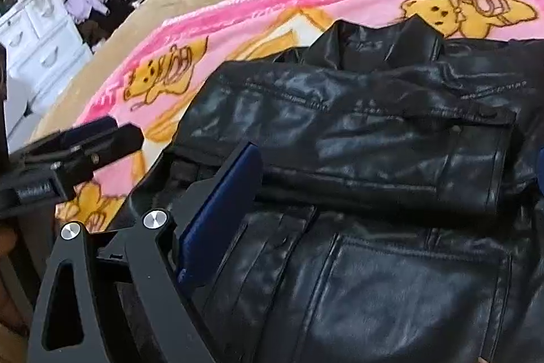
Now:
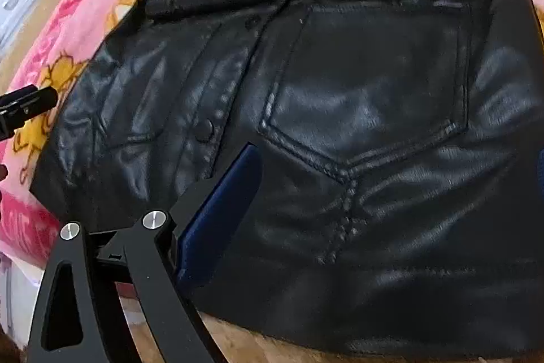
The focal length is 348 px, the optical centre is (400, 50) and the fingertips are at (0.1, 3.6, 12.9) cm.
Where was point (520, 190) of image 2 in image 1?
out of view
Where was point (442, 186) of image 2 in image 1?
out of view
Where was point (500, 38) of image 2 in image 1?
[536, 316]
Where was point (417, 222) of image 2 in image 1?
out of view
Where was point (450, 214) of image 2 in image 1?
out of view
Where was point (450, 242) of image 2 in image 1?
out of view
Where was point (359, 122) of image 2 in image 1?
out of view
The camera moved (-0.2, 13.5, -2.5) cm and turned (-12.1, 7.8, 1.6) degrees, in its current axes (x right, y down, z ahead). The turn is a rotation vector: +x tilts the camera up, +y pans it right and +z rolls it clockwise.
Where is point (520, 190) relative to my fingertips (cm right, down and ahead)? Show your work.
Match in image 1: out of view, so can't triangulate
Depth by eye ≈ 14.4 cm
Right of the camera ≈ 5.5 cm
Down from the camera ≈ 6.4 cm
From the fingertips = (right, down, depth) − fingertips = (5.5, 6.4, 14.4) − (0.1, 3.6, 12.9) = (5.4, 2.8, 1.5) cm
Between the fingers? no
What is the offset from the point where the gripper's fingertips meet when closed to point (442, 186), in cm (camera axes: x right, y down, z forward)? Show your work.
Match in image 1: out of view, so can't triangulate
Depth by eye ≈ 15.9 cm
Right of the camera ≈ 2.0 cm
Down from the camera ≈ 6.6 cm
From the fingertips = (right, down, depth) − fingertips = (2.0, 6.6, 15.9) − (0.1, 3.6, 12.9) = (1.9, 3.0, 3.0) cm
Between the fingers? no
